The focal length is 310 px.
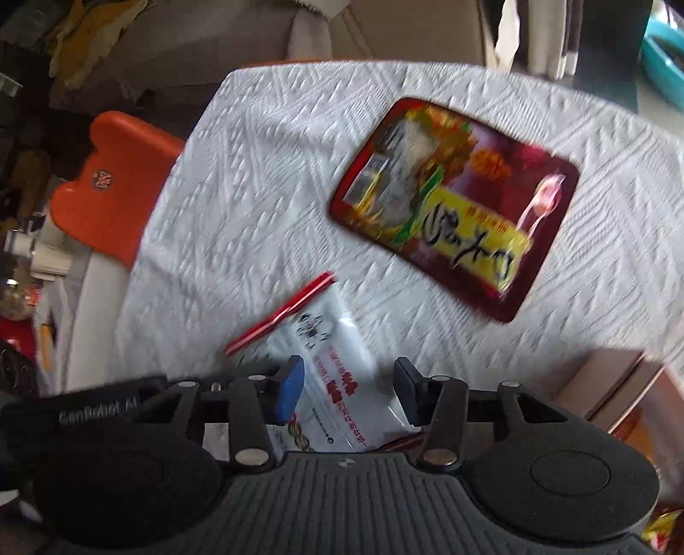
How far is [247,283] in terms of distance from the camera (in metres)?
0.212

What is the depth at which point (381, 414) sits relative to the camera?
0.541 ft

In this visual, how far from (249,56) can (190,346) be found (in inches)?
27.22

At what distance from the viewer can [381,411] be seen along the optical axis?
16.5 cm

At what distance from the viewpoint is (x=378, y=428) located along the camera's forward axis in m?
0.164

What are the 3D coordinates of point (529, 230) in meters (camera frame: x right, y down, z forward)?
(0.090, -0.028, 0.136)

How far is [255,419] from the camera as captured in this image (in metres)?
0.071

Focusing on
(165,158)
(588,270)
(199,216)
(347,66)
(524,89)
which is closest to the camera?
(588,270)

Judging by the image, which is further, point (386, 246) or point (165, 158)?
point (165, 158)

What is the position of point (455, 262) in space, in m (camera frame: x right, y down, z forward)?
(0.055, -0.013, 0.153)

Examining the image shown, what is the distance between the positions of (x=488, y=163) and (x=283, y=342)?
157 mm

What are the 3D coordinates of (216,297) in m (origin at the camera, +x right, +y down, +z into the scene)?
(-0.095, 0.006, 0.222)

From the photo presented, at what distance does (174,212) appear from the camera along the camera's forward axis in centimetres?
26.2

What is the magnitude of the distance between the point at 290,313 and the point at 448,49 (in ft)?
1.612

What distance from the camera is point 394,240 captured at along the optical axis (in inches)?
6.72

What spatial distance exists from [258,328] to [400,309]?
0.305ft

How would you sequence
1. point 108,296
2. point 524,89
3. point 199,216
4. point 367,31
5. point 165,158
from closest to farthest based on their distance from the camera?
point 524,89
point 199,216
point 367,31
point 165,158
point 108,296

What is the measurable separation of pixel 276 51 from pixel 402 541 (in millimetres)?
747

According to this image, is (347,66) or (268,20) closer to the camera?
(347,66)

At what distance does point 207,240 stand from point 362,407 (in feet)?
0.563

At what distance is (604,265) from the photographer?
12.6 centimetres

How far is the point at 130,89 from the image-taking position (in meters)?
0.893

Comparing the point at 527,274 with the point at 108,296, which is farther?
the point at 108,296
